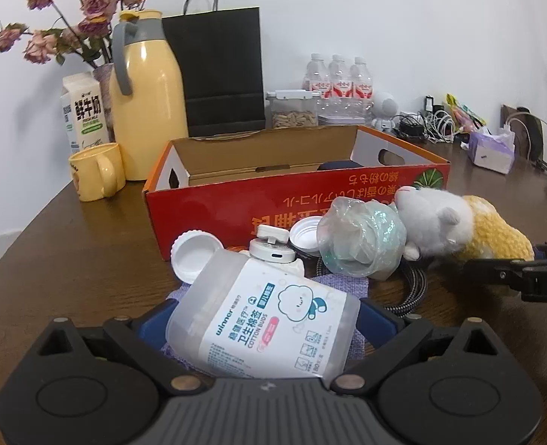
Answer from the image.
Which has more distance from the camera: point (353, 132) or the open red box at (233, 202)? point (353, 132)
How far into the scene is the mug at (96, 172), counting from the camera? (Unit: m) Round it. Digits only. 0.38
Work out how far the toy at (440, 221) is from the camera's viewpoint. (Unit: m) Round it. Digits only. 0.17
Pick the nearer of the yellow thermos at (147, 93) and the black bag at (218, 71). yellow thermos
